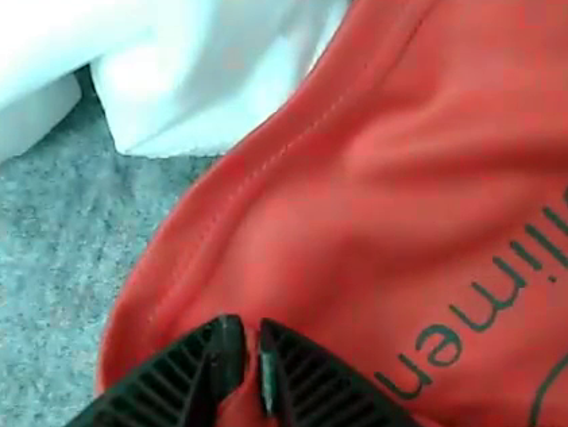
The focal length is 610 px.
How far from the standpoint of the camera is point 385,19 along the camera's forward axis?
13.4 centimetres

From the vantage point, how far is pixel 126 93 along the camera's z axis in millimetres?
123

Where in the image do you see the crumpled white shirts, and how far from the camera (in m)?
(60,27), 0.113 m

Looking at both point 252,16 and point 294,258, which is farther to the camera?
point 294,258

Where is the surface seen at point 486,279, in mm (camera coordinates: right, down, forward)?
(49, 16, 151)

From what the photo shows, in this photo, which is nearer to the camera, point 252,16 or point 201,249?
point 252,16

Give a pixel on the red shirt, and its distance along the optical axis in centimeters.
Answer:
(503, 188), 14.4 centimeters

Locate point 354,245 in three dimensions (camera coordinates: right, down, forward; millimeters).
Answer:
(17, 7, 144)

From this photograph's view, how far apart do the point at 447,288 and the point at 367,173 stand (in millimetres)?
36

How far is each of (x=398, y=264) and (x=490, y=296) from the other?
0.025m

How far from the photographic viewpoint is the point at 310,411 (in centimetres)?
10.2

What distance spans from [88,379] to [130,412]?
0.286 feet

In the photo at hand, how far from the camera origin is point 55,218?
0.549 ft

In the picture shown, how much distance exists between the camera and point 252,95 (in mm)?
135

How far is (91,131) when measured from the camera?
0.162 meters

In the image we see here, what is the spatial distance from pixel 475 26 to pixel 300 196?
53 mm

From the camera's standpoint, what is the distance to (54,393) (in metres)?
0.179

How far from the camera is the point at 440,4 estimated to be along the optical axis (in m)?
0.136
